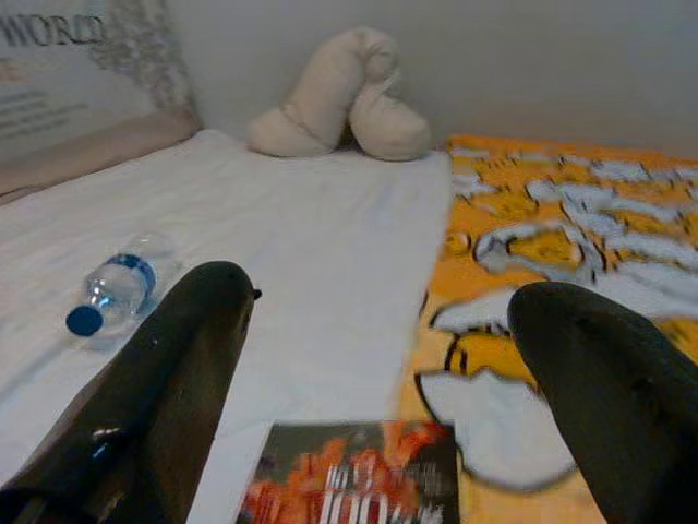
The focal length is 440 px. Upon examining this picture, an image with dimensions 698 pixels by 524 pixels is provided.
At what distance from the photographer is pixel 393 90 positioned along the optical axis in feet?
3.508

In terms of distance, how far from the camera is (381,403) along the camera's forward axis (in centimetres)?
36.7

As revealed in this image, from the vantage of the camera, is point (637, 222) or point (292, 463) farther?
point (637, 222)

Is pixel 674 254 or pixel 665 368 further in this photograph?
pixel 674 254

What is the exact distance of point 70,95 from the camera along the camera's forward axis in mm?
949

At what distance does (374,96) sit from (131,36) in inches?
24.78

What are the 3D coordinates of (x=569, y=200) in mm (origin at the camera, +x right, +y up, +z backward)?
(407, 115, -800)

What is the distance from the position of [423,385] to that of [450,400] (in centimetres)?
2.7

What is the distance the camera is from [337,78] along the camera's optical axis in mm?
1052

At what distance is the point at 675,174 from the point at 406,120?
1.979ft

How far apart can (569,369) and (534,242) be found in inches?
23.75

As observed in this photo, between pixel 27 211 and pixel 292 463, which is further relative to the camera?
pixel 27 211

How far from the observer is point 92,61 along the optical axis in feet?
3.285

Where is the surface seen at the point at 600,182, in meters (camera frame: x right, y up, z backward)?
(0.518, 0.164, -0.895)

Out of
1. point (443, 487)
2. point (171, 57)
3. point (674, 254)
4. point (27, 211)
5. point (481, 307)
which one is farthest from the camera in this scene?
point (171, 57)

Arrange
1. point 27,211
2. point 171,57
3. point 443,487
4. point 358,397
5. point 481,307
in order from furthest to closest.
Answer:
1. point 171,57
2. point 27,211
3. point 481,307
4. point 358,397
5. point 443,487

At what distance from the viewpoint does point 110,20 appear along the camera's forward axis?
41.52 inches

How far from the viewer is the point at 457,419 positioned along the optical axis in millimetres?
344

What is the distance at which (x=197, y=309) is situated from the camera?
7.8 centimetres

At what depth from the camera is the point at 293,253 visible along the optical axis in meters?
0.628

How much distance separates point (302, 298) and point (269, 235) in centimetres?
19.4

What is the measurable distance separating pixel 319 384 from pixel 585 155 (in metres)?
0.970

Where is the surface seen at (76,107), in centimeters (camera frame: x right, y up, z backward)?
(-57.8, 33.9, -96.2)
